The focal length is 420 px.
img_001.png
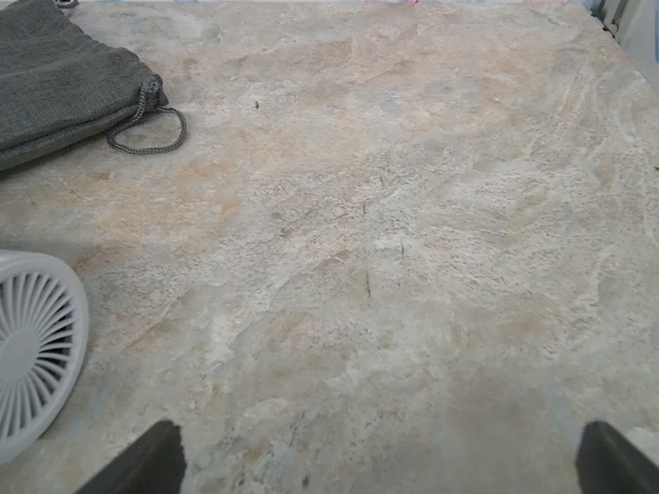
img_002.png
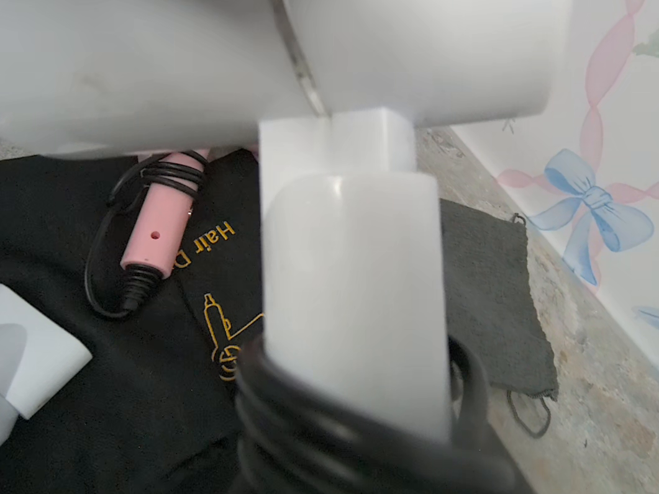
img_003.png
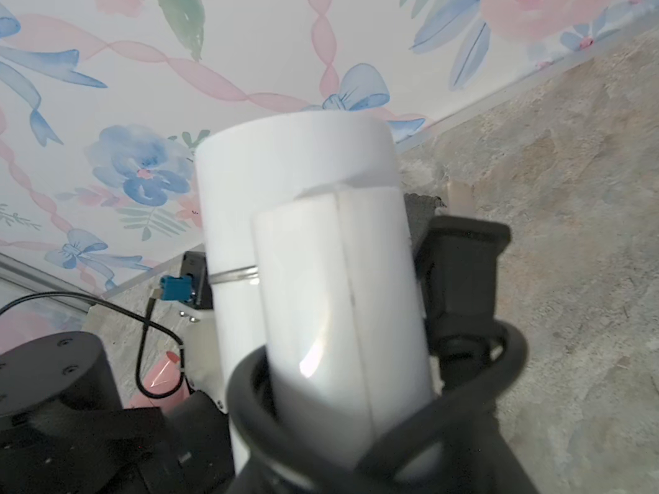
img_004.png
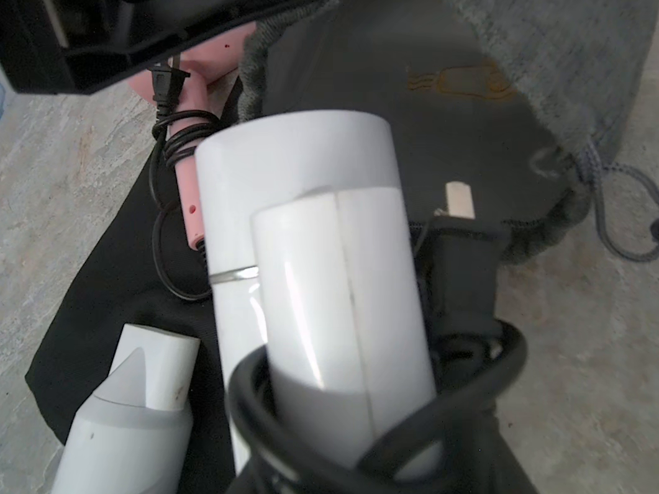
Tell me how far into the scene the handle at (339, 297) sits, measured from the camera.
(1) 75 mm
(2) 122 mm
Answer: (1)
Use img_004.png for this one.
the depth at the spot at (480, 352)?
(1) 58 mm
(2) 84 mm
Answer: (2)
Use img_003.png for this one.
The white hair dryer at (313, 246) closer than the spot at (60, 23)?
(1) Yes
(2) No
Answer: (1)
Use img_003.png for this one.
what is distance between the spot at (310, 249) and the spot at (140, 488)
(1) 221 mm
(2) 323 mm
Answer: (1)
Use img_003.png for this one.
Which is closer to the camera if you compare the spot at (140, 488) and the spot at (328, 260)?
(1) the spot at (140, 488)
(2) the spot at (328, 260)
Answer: (2)
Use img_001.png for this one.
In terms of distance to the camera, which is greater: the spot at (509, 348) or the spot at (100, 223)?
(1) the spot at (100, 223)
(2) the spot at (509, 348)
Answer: (1)
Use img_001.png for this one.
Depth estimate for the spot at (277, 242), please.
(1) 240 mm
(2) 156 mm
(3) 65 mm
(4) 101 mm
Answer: (1)
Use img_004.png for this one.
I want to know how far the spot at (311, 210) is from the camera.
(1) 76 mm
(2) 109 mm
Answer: (1)
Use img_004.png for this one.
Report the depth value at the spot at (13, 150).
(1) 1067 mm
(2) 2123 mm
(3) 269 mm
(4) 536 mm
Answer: (4)
